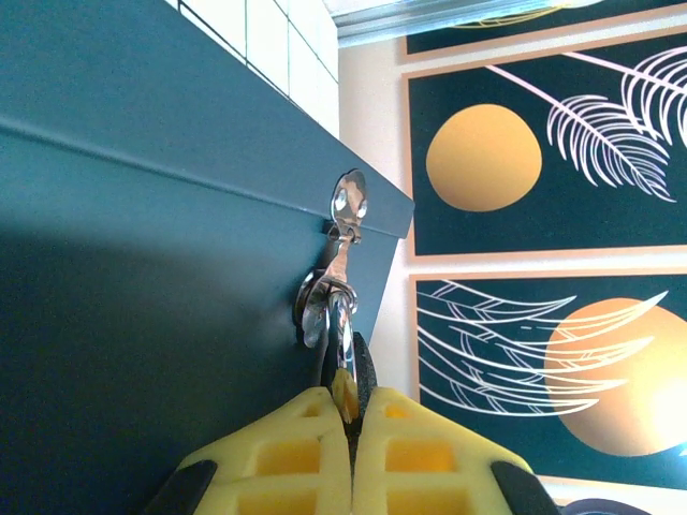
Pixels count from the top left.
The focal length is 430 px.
Q: From the camera, how far is point 30,382?
A. 0.07 m
B. 0.05 m
A: B.
Q: From the camera, how far is point 233,128?
A. 0.03 m
B. 0.15 m
C. 0.32 m
D. 0.07 m
A: D.
Q: From the camera, how far is point 486,27?
A. 1.52 m
B. 0.69 m
C. 0.32 m
A: B.
Q: From the camera, how far is point 618,224?
A. 0.33 m
B. 0.63 m
A: B.
Q: From the camera, how far is point 405,192?
A. 0.36 m
B. 1.49 m
C. 0.73 m
A: C.
Q: From the camera, how far is point 236,195?
A. 0.15 m
B. 0.33 m
C. 0.07 m
A: C.
Q: Estimate the camera's range to point 374,455.
A. 0.12 m
B. 0.04 m
C. 0.20 m
D. 0.07 m
A: D.
